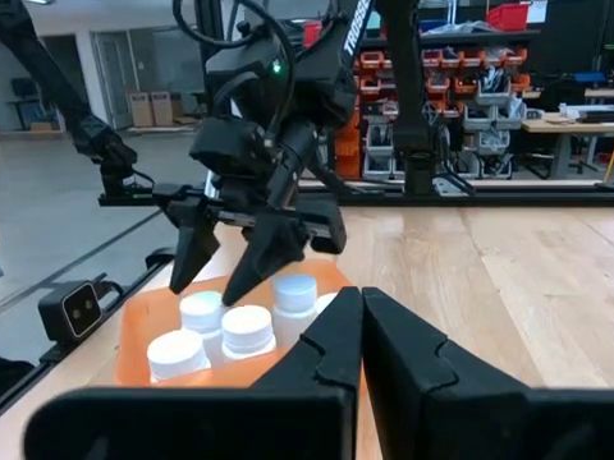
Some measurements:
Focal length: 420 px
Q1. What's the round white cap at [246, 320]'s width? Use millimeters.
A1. 35 mm.

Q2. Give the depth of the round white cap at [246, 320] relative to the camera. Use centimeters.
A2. 30.6 cm.

